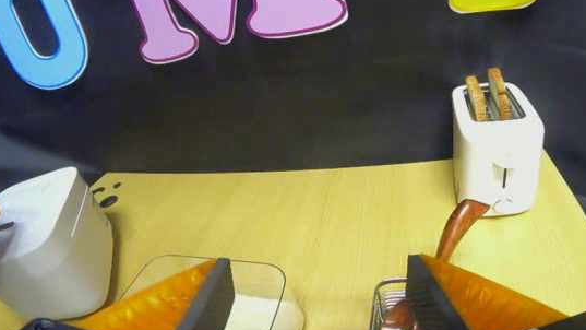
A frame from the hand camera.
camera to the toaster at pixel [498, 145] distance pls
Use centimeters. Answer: Around 40.7 cm.
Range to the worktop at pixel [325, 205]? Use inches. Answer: Around 24.9 in.
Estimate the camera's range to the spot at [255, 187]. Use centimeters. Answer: Around 73.5 cm.
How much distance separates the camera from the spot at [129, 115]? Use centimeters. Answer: Around 68.1 cm.
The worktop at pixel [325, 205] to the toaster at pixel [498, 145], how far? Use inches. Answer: Around 12.8 in.
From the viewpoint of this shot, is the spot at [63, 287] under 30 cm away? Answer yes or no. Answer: No.
